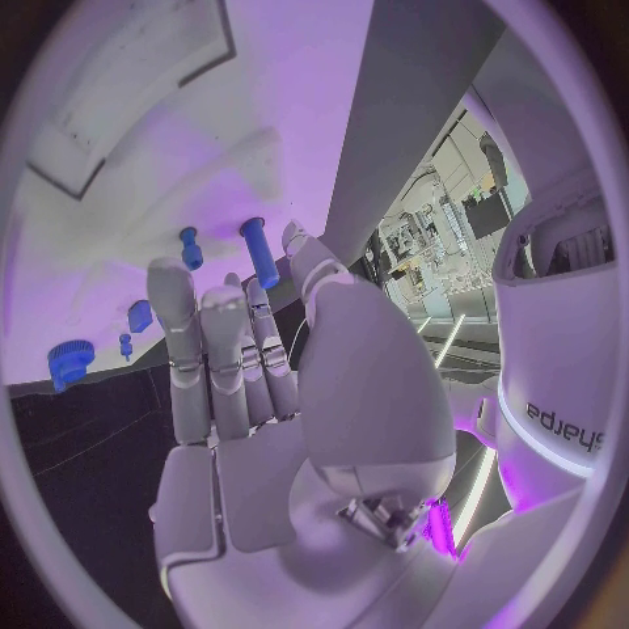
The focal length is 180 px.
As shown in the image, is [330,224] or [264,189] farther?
[330,224]

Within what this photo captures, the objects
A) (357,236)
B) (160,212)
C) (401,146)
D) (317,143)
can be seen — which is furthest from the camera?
(357,236)

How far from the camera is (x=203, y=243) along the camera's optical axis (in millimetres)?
116

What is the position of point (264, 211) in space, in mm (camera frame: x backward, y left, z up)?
(-131, 36, 66)

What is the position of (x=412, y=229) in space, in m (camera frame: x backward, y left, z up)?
(-2.834, -1.944, 1.260)

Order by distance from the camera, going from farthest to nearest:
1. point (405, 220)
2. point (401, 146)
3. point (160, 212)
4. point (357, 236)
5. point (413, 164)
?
point (405, 220)
point (357, 236)
point (413, 164)
point (401, 146)
point (160, 212)

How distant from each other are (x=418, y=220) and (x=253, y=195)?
357.3 cm

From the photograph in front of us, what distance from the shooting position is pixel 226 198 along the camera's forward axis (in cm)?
9.6

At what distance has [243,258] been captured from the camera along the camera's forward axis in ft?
0.574

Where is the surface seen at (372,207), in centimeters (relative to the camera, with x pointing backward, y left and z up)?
(-24.8, -10.1, 13.4)

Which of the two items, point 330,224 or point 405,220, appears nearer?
point 330,224

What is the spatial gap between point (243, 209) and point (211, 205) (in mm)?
26

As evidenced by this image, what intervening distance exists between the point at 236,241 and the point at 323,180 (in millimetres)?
86

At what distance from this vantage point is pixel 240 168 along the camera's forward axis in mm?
83

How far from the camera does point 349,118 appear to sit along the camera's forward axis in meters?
0.087

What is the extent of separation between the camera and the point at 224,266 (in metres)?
0.166

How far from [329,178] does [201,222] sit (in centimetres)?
10.9

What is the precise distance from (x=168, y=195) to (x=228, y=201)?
0.039 metres

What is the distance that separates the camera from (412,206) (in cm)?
200.1

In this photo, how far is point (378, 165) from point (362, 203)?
0.216ft

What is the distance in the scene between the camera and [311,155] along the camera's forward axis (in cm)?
10.4

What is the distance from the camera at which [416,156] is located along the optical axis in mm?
161

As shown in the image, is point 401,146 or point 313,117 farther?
point 401,146
